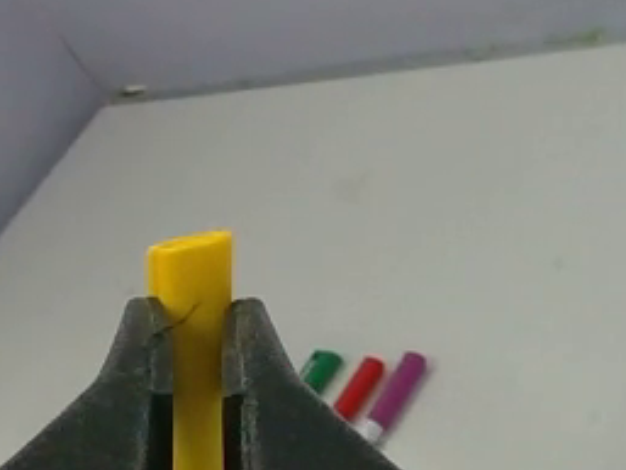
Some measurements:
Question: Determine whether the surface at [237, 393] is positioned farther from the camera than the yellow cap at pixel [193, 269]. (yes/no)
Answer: No.

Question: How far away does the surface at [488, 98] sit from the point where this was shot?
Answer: 0.625 meters.

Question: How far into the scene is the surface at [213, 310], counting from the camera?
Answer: 0.136 meters.

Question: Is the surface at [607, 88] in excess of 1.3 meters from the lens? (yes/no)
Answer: No.

